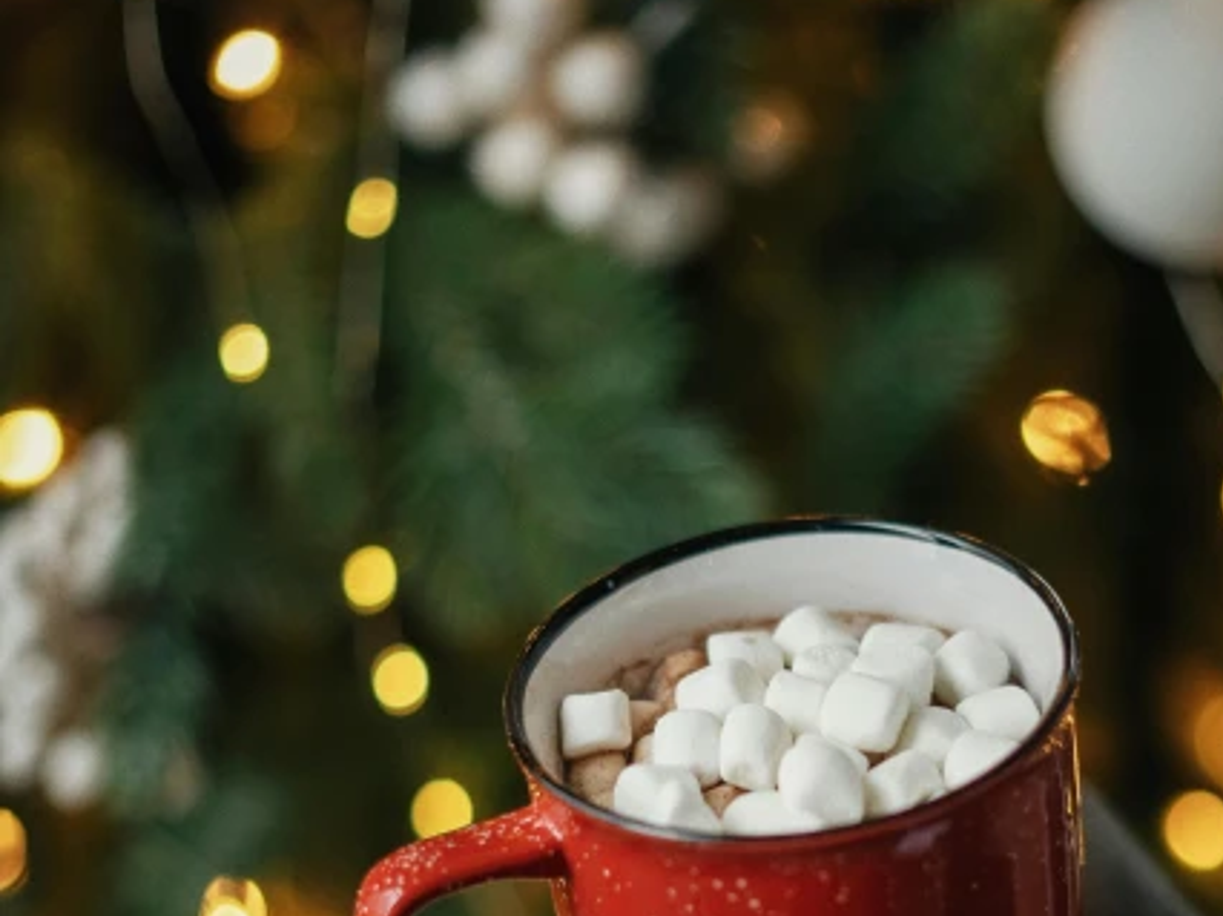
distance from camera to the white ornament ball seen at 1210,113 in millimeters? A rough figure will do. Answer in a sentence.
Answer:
It's roughly 659mm from the lens.
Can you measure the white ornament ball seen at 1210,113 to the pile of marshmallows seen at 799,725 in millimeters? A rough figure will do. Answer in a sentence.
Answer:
The distance is about 205mm.
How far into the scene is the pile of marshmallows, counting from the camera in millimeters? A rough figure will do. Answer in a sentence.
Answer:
It's about 521mm away.
